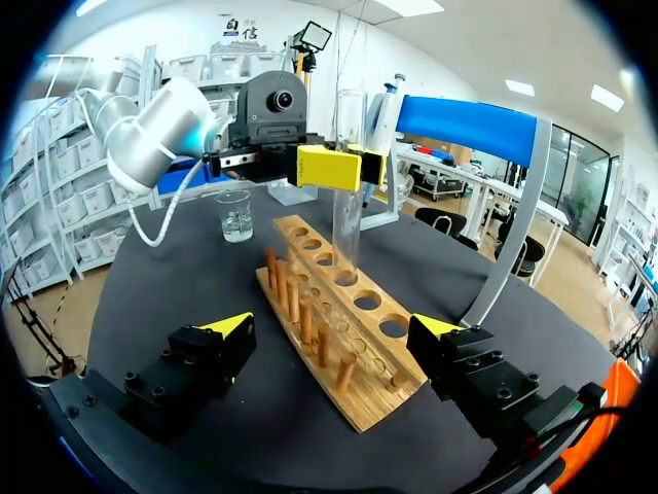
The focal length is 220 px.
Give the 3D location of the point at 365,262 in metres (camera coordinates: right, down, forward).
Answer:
(0.051, 0.036, 0.345)

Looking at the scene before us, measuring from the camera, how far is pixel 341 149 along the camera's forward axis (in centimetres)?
12.9

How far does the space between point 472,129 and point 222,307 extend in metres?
0.39

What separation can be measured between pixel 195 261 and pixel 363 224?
0.33 m

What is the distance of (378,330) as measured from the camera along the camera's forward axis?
0.442 feet

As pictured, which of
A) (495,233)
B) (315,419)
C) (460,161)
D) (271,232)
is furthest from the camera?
(460,161)

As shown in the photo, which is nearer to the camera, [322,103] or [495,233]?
[322,103]

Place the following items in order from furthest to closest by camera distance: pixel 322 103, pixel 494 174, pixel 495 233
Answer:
1. pixel 494 174
2. pixel 495 233
3. pixel 322 103

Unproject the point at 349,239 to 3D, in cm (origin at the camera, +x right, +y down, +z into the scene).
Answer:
(1.1, -0.1, 15.6)

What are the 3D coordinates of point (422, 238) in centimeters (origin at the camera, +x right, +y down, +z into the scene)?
(18.4, -0.4, 42.6)

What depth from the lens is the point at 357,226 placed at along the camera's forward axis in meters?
0.15

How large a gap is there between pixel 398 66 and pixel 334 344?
367.4 centimetres

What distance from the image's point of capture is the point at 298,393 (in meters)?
0.16

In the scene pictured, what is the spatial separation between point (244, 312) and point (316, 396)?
0.445 ft

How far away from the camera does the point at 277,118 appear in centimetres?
18.1

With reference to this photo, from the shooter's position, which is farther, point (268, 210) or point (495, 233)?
point (495, 233)

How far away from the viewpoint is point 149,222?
42.5cm

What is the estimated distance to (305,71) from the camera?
1.52 metres

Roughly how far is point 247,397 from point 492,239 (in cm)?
297.4

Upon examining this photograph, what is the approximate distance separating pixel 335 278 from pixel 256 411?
0.14 m

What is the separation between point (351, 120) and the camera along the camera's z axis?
120 mm

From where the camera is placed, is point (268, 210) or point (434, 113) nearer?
point (434, 113)

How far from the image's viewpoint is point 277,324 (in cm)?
23.1
